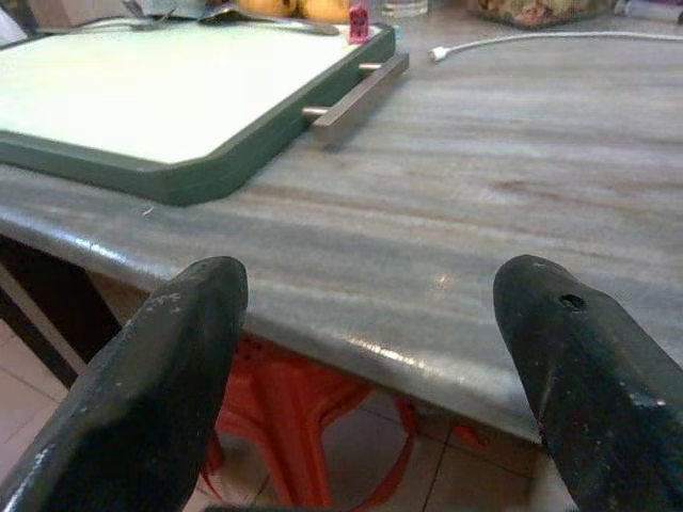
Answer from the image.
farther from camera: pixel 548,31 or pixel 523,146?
Pixel 548,31.
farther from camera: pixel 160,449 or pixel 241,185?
Pixel 241,185.
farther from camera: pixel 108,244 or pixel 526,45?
Pixel 526,45.
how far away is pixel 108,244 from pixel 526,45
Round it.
Roughly 37 cm.
